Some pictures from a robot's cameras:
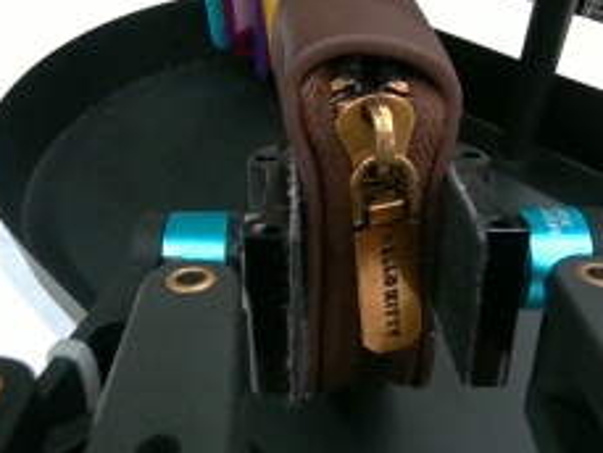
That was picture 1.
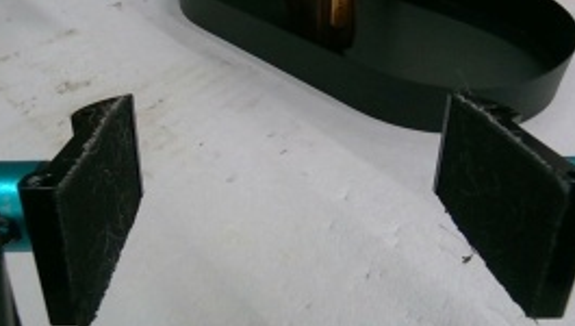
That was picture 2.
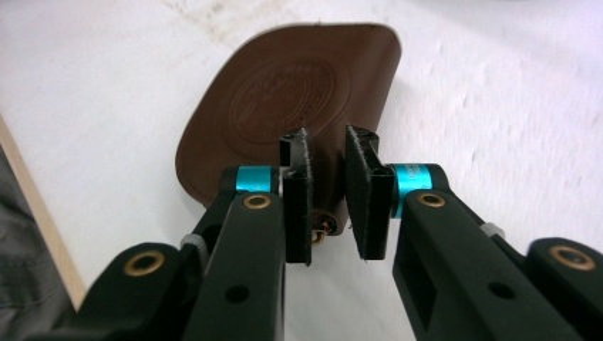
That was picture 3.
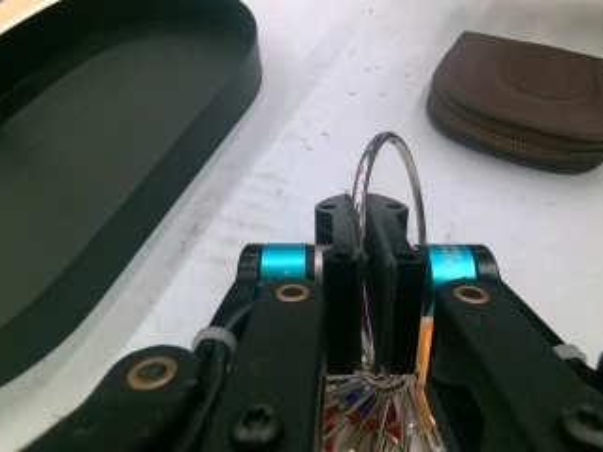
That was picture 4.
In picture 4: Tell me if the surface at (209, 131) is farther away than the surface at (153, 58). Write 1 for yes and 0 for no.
0

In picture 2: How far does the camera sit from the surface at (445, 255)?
7.9 inches

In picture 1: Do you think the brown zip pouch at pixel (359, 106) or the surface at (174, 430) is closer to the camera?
The surface at (174, 430)

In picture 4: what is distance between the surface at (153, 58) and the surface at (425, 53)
7.6 inches

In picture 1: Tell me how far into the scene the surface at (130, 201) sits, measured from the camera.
7.7 inches

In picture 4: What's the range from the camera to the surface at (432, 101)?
9.3 inches

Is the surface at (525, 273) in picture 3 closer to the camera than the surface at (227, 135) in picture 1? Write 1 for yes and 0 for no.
1

